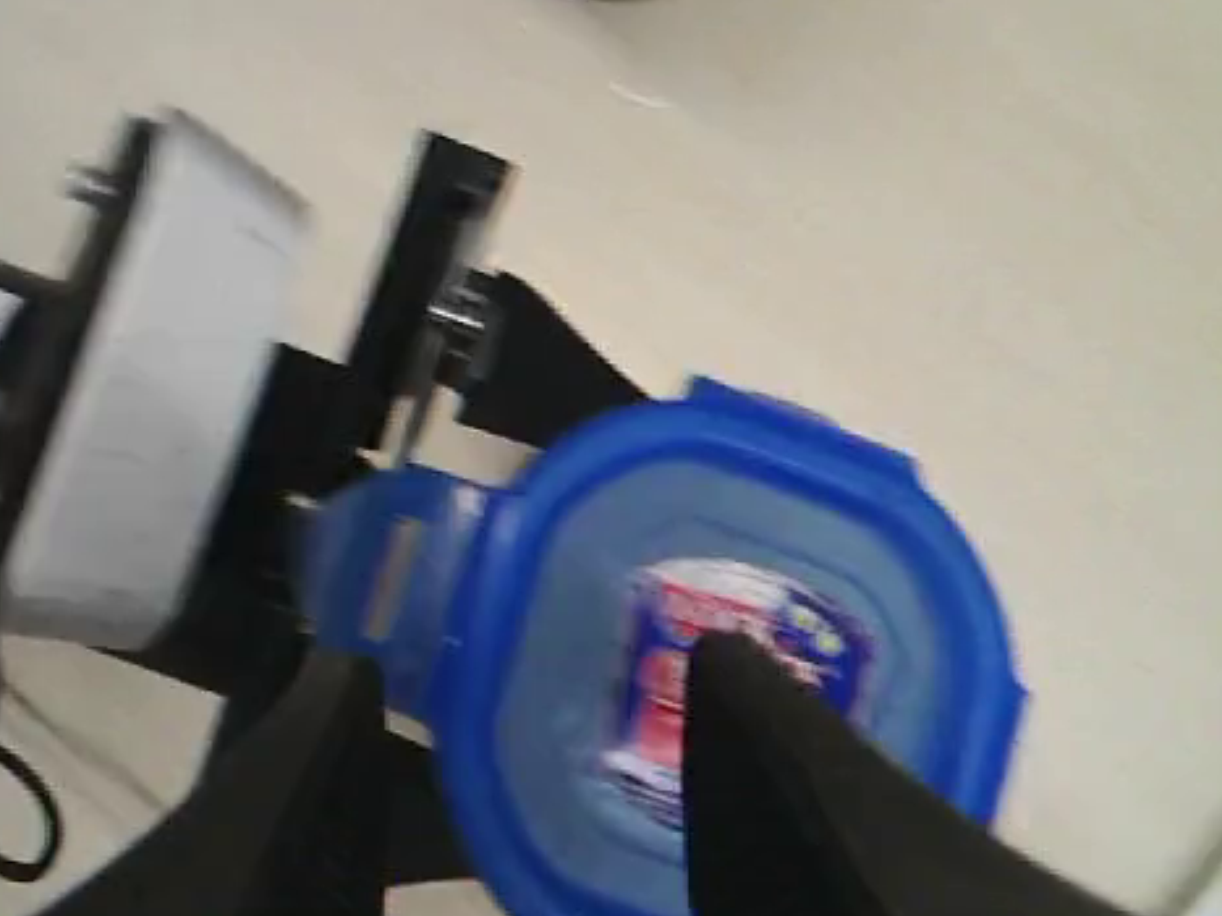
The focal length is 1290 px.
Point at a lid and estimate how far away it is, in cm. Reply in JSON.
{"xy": [720, 509], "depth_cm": 17.3}
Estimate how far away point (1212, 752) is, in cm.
33.6
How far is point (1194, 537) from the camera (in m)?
0.342
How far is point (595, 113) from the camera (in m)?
0.363
